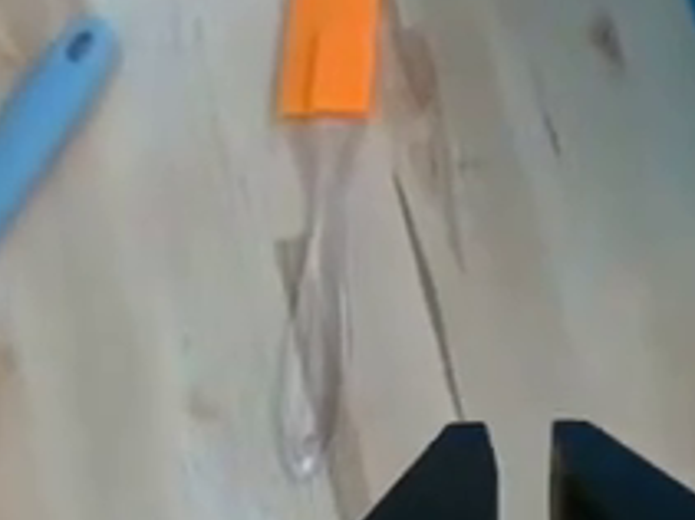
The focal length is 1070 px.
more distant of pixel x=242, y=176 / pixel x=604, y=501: Pixel x=242, y=176
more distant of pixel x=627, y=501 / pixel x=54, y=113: Pixel x=54, y=113
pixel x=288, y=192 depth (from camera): 36 centimetres
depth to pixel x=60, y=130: 36 centimetres
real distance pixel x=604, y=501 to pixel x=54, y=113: 31 centimetres
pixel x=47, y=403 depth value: 35 centimetres
